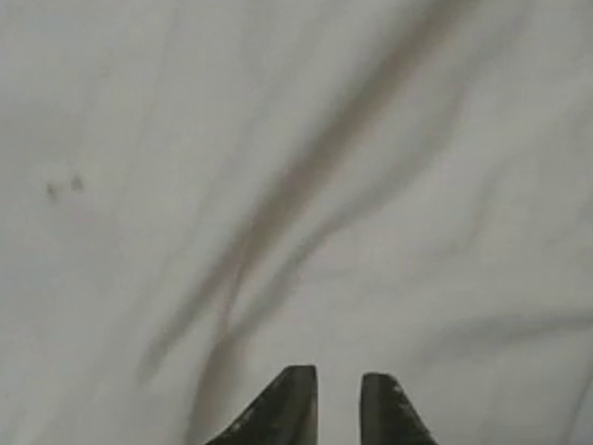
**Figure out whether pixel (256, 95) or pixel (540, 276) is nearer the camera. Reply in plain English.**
Pixel (540, 276) is the nearer one.

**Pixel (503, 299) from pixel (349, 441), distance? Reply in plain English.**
About 2.9 inches, straight-line.

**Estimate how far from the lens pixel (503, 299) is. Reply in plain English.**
Roughly 10.2 inches from the viewpoint.

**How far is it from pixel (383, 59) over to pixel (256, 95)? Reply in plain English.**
My estimate is 1.9 inches.

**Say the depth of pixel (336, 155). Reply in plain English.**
Close to 11.1 inches.

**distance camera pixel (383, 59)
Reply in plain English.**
Roughly 10.9 inches from the viewpoint.

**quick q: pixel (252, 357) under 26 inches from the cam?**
yes

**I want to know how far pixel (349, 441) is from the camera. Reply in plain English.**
11.1 inches.

